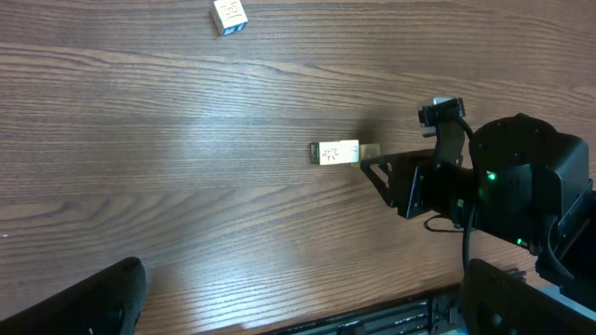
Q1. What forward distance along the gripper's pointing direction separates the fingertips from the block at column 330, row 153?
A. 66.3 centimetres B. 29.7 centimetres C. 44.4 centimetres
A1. B

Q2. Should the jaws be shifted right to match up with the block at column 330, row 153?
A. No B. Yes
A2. B

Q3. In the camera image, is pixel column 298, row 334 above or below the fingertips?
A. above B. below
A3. B

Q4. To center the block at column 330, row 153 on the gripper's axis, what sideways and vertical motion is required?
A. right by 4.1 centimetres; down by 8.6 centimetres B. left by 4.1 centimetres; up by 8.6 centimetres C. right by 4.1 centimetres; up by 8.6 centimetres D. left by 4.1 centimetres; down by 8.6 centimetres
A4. A

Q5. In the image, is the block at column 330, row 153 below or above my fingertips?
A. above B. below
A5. A

